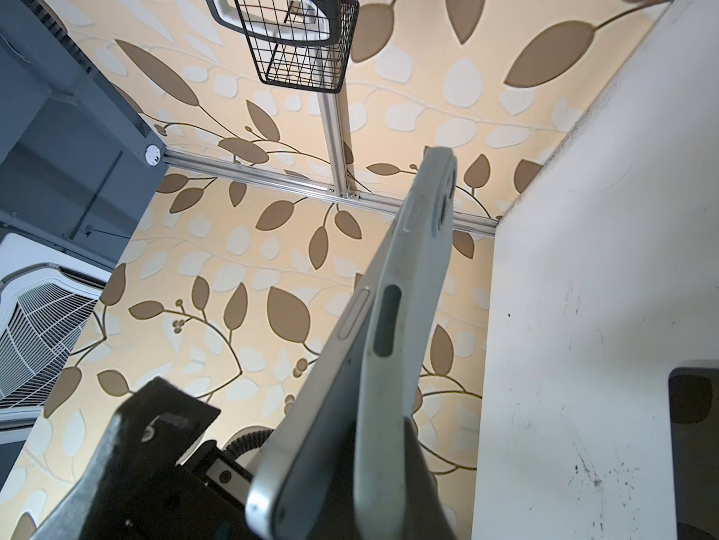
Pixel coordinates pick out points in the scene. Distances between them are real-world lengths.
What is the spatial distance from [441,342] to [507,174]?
0.380 meters

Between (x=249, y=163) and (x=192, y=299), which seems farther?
(x=249, y=163)

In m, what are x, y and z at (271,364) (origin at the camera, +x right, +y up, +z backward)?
(-0.201, -0.204, -0.716)

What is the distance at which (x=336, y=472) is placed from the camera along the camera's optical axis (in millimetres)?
76

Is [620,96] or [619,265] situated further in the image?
[620,96]

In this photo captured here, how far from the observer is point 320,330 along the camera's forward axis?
0.738 m

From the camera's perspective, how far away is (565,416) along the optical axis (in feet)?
1.130

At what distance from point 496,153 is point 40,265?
202.7cm

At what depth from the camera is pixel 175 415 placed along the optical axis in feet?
0.451

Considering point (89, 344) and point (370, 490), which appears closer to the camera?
point (370, 490)

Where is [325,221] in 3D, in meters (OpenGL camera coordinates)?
(-0.090, 0.124, -0.827)

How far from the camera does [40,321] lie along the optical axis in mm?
1548

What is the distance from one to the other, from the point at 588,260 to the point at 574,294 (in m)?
0.043

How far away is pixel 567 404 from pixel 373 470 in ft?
1.265

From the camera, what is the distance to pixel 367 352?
78 millimetres

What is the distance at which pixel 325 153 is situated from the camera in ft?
2.323

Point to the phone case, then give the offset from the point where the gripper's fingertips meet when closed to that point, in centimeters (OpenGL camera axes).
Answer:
(399, 327), offset (0.5, 3.5, 1.4)

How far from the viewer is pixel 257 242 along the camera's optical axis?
807 millimetres
